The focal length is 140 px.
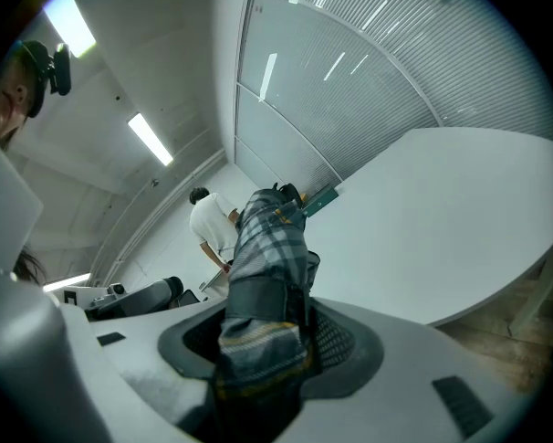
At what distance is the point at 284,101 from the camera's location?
1.112m

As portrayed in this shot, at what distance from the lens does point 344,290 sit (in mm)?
277

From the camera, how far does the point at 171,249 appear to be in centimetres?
269.3

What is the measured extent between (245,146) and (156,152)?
4.756 feet

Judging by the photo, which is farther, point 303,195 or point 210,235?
point 303,195

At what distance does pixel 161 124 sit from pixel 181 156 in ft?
2.913

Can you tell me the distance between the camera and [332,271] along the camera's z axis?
359mm

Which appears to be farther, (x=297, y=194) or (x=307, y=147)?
(x=307, y=147)

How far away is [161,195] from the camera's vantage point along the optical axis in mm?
2686

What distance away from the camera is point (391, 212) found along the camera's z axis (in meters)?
0.337

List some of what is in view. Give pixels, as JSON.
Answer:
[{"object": "folded umbrella", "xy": [266, 255]}]

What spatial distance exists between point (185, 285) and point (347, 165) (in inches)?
149.00

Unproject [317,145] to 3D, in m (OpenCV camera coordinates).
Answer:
(0.423, -0.786, 1.301)

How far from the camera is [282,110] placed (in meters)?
1.217

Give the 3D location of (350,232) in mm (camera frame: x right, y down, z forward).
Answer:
(250, 36, 431)

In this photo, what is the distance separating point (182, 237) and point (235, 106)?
9.326 feet

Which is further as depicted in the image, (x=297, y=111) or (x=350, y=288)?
(x=297, y=111)

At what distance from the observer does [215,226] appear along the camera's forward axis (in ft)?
4.348
